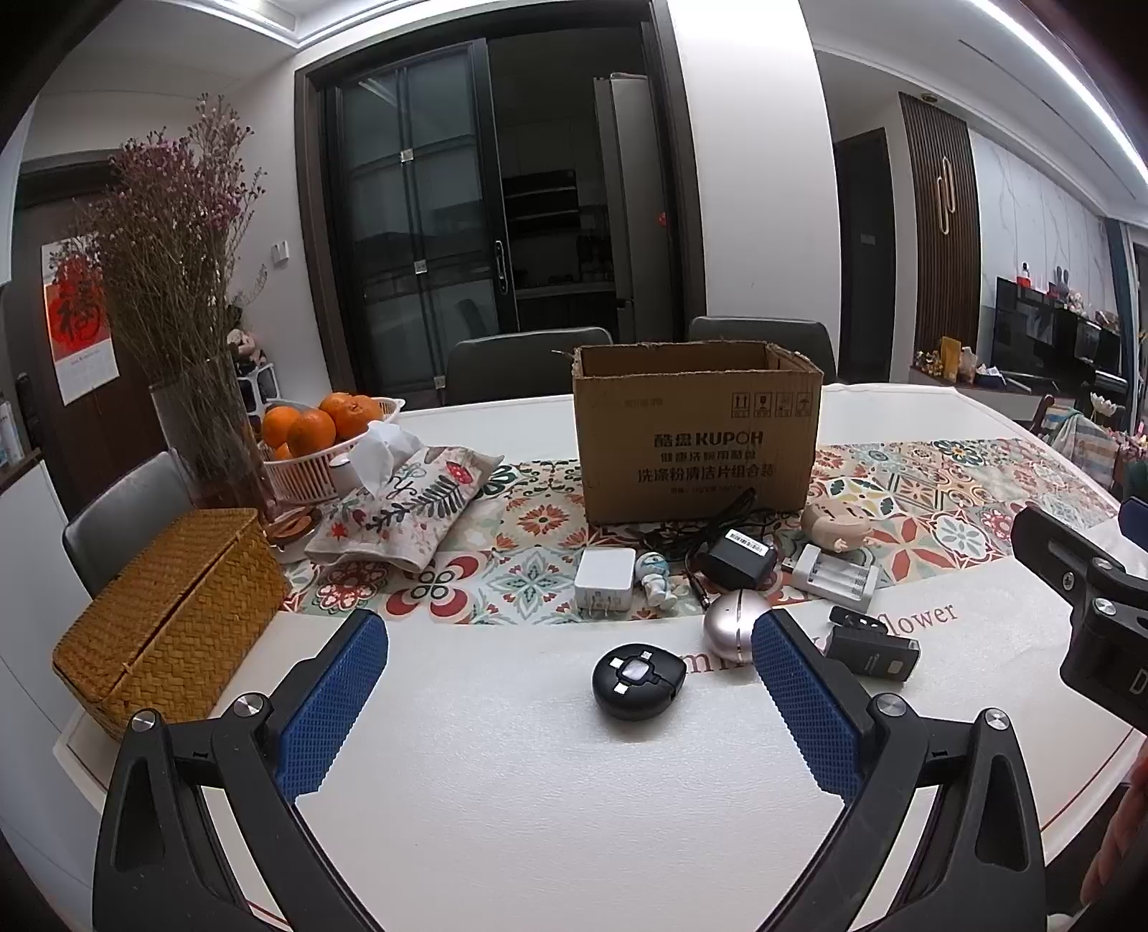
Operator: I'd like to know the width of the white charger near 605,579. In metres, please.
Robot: I'd say 0.046 m.
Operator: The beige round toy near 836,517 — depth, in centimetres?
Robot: Its depth is about 34.3 cm.
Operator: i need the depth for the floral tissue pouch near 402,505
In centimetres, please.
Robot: It's 39.4 cm away.
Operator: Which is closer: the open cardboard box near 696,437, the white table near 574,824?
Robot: The white table, I think.
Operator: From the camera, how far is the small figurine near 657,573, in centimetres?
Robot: Approximately 33.7 cm.
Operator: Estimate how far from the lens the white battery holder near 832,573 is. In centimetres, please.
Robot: The white battery holder near 832,573 sits about 32.3 cm away.
